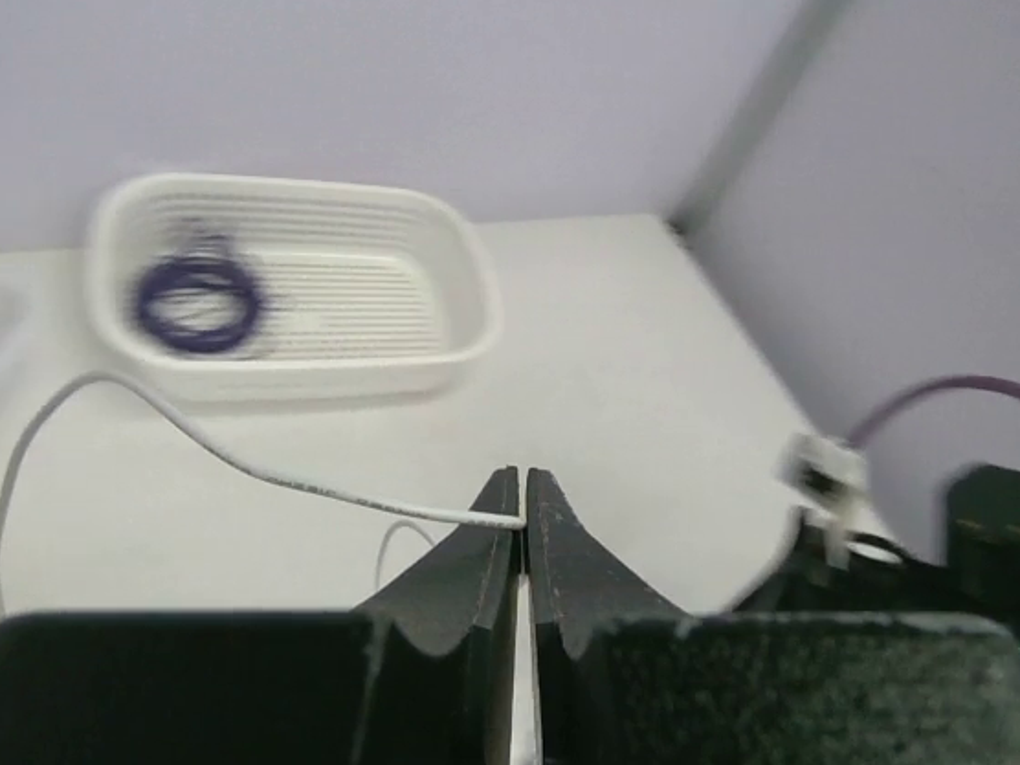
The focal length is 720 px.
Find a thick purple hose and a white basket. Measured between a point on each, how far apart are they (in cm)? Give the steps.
Thick purple hose: at (953, 382), depth ≈ 82.0 cm
White basket: at (382, 294), depth ≈ 79.5 cm
Difference in the image plane ≈ 65.6 cm
Depth difference = 82.0 - 79.5 = 2.5 cm
Distance = sqrt(difference in the image plane^2 + depth difference^2) = sqrt(65.6^2 + 2.5^2) = 65.6 cm
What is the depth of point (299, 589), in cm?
58.1
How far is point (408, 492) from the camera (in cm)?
66.6
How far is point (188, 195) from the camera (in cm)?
70.0
